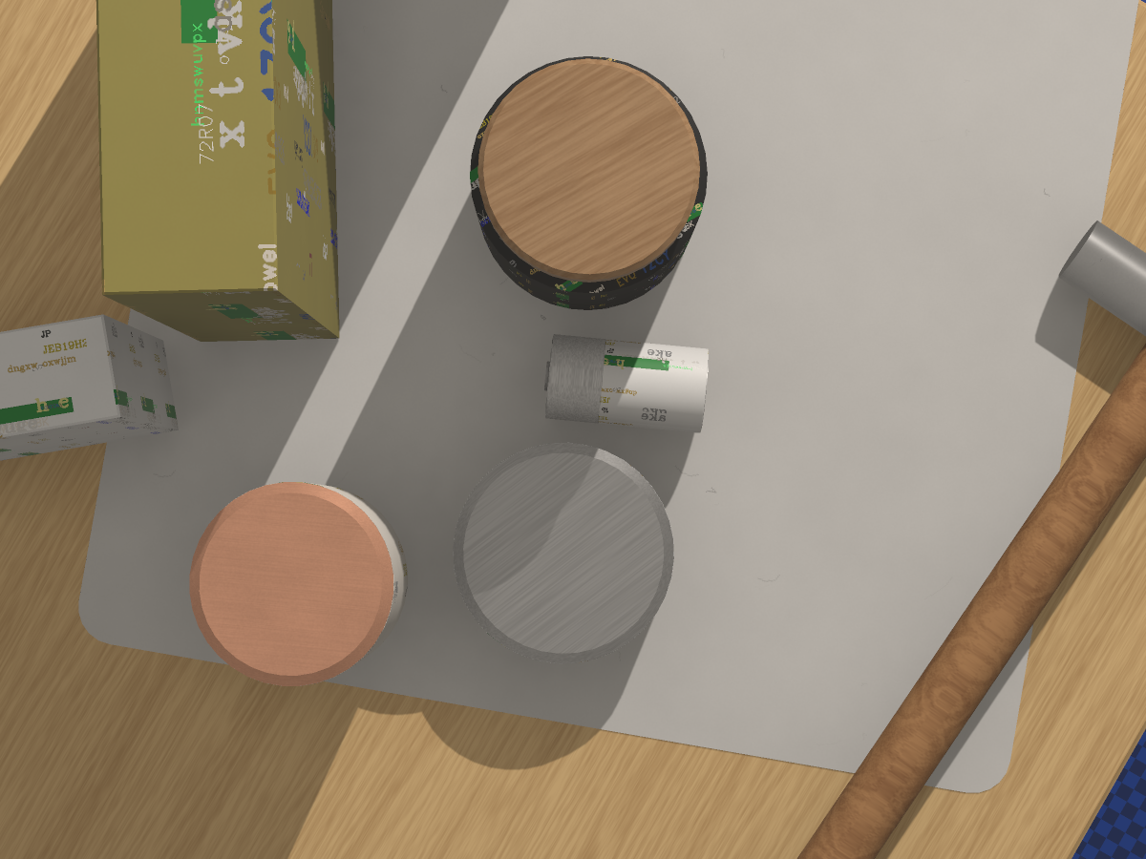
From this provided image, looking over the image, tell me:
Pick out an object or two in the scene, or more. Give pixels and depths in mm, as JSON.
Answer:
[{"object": "jar", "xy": [588, 181], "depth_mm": 1182}, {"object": "battery", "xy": [626, 383], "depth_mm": 1271}]

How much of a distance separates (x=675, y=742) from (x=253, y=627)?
197mm

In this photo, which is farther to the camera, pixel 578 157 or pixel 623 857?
pixel 623 857

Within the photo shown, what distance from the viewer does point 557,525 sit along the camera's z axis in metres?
1.27

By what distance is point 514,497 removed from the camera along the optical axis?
1.27m

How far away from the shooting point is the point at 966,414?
1304 millimetres

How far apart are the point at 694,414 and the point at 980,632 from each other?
0.14 metres

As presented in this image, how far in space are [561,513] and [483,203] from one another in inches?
5.65

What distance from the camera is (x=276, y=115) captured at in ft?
3.41

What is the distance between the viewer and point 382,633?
47.62 inches

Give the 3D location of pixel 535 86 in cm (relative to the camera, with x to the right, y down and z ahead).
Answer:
(-1.3, -12.3, 118.3)

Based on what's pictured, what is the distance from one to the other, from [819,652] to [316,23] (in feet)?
1.04

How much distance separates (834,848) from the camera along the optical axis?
1.27 metres

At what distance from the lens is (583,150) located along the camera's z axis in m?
1.18

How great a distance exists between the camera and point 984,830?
4.265 feet

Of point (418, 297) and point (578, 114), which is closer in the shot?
point (578, 114)

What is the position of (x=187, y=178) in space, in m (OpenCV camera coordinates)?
(-0.120, -0.078, 1.031)
